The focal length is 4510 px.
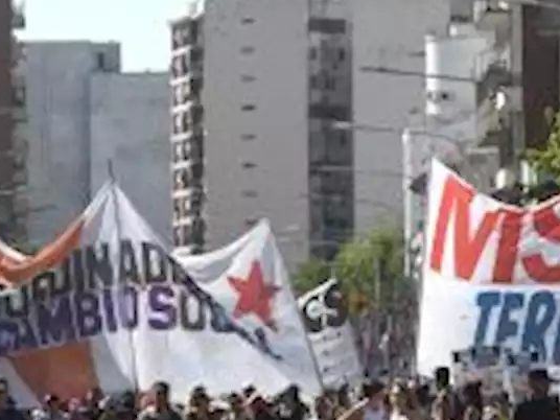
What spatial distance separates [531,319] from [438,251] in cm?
170

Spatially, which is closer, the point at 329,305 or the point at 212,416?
the point at 212,416

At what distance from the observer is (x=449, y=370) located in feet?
157

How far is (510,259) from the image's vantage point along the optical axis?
154ft

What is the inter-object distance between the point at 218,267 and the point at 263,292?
27.8 inches

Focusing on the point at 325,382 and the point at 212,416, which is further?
the point at 325,382

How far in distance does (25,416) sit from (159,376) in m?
7.80

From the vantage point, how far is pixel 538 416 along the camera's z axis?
36584mm

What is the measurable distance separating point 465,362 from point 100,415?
3992 mm

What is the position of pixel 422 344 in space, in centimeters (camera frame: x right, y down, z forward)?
(153, 144, 4829)

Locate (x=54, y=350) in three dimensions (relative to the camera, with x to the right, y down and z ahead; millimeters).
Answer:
(-2372, 1481, 47453)

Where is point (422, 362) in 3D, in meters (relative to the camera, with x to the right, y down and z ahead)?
(1.55, 1.65, 49.11)

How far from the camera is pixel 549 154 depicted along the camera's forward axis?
71432 mm

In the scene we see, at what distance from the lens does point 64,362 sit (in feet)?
156

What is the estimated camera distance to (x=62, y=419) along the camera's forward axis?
4677 centimetres

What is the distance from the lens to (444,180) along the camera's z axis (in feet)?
158

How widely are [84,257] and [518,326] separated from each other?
4.84m

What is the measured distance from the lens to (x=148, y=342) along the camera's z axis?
1868 inches

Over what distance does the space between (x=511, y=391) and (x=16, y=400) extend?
5.13 meters

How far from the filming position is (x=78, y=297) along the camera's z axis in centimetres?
4777

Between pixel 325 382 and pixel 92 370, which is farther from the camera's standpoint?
pixel 325 382
